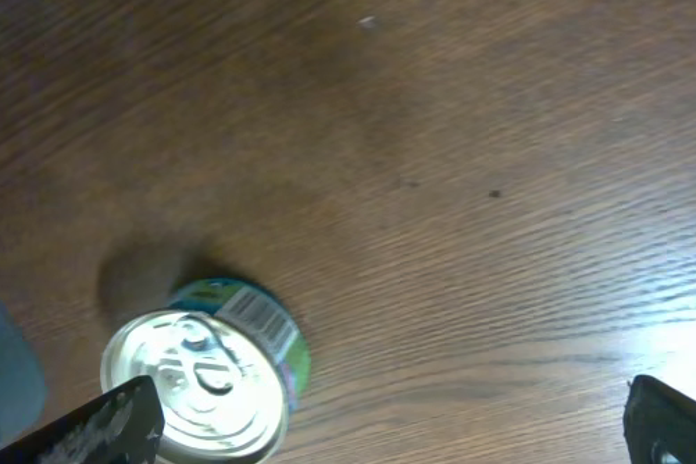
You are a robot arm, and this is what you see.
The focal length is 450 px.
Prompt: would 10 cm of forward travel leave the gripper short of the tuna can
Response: no

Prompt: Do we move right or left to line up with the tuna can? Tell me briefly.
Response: My answer: left.

